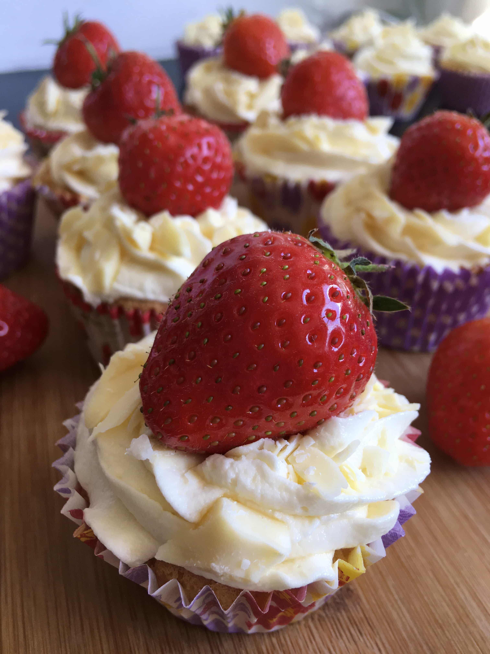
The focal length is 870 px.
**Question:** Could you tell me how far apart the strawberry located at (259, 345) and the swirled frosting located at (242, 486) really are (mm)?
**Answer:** 26 mm.

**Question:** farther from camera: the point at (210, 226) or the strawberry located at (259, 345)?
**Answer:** The point at (210, 226).

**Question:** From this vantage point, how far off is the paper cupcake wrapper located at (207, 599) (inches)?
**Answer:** 6.4 in.

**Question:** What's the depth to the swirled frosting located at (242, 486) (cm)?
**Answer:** 15.8 cm.

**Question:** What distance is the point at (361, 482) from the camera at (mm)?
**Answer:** 165 mm.

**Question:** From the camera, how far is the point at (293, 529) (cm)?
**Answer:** 15.8 cm.

